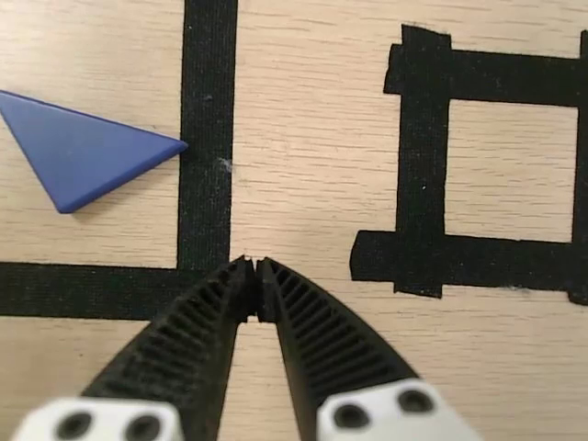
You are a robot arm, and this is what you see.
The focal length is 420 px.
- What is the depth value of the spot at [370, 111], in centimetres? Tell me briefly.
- The spot at [370, 111] appears at a camera distance of 15.4 centimetres.
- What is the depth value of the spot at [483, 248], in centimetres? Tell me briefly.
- The spot at [483, 248] appears at a camera distance of 15.6 centimetres.
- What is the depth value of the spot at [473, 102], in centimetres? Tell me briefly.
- The spot at [473, 102] appears at a camera distance of 15.7 centimetres.
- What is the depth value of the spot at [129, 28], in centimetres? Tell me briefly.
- The spot at [129, 28] appears at a camera distance of 14.8 centimetres.
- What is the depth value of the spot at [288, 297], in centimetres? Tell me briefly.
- The spot at [288, 297] appears at a camera distance of 11.2 centimetres.
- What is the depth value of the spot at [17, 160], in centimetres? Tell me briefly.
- The spot at [17, 160] appears at a camera distance of 14.5 centimetres.
